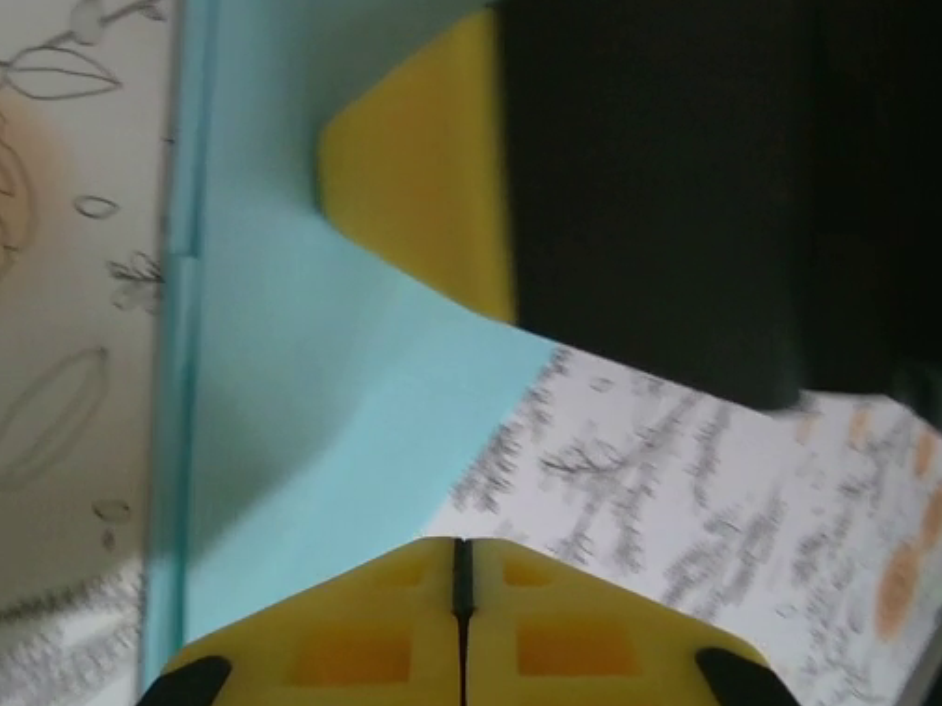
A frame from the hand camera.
Lateral offset, tool tip to the blue paper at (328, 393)? (in metres) A rough figure will do. 0.02 left
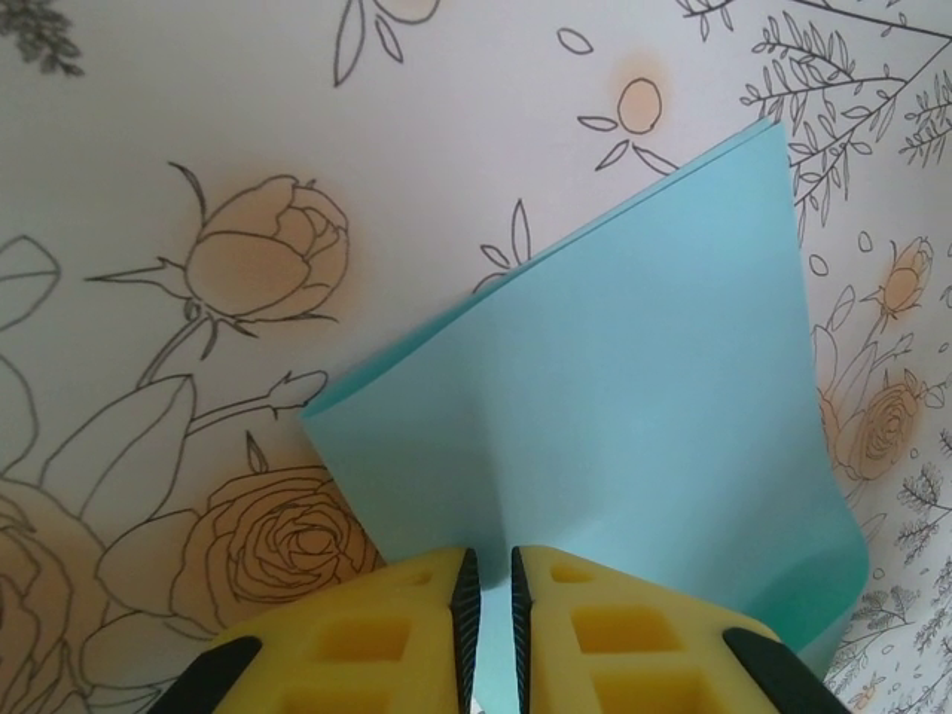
Lateral offset, tool tip to the turquoise paper sheet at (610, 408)? (in metres) A rough figure will do. 0.02 right
